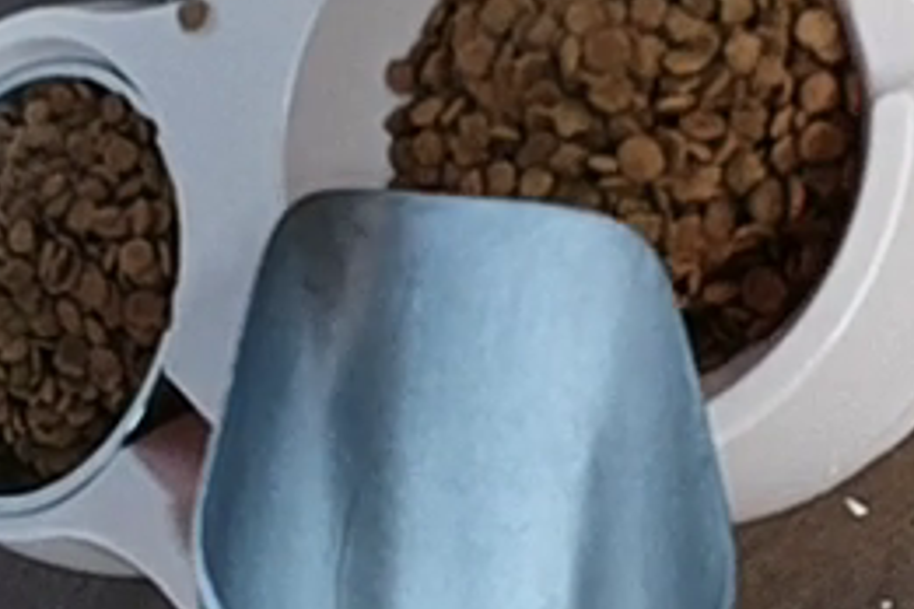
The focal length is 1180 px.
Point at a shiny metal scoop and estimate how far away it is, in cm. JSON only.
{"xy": [464, 516], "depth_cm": 11.1}
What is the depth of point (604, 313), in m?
0.134
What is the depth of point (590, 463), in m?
0.118
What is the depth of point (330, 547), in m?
0.109
